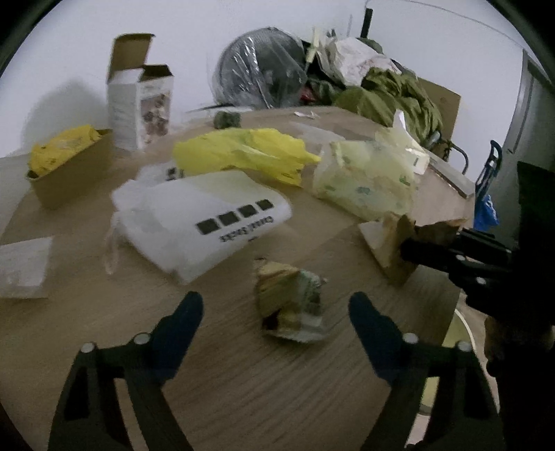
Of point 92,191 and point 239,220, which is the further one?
point 92,191

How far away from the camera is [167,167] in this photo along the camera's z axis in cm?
22.1

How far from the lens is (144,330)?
11.5 centimetres

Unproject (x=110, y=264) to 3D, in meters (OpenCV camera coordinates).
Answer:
(-0.142, 0.024, 0.143)

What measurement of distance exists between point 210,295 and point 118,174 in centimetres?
24.4

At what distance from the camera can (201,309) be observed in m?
0.103

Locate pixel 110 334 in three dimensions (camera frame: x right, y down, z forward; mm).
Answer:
(-115, 69, 105)

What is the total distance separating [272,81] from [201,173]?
0.651 metres

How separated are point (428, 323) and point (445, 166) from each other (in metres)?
0.558

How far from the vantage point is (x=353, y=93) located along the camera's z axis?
0.641 metres

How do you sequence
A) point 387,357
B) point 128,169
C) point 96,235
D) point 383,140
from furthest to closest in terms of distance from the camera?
point 383,140 > point 128,169 > point 96,235 > point 387,357

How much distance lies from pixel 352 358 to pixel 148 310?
0.478 feet

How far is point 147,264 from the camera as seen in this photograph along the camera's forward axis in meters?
0.152

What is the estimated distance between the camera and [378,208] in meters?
0.211

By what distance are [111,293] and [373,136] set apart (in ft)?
2.049

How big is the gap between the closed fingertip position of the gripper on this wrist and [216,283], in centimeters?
4.7

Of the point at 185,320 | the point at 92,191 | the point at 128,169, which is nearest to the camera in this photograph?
the point at 185,320

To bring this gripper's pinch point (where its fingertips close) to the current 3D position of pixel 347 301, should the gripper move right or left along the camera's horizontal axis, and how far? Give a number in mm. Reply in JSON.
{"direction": "right", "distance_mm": 57}

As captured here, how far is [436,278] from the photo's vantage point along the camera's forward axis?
177 millimetres

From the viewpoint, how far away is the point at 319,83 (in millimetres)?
749

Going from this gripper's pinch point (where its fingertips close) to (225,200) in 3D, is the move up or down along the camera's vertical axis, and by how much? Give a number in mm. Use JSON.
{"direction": "up", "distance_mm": 64}

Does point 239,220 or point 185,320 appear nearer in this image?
point 185,320

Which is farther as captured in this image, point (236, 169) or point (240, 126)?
point (240, 126)

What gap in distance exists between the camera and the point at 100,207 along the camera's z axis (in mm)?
190

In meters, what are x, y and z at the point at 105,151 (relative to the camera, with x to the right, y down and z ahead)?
(-0.263, -0.133, 0.236)

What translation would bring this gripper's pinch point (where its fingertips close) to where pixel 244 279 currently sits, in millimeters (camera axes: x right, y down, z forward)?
(-22, -3, 27)

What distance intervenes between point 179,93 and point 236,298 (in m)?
0.733
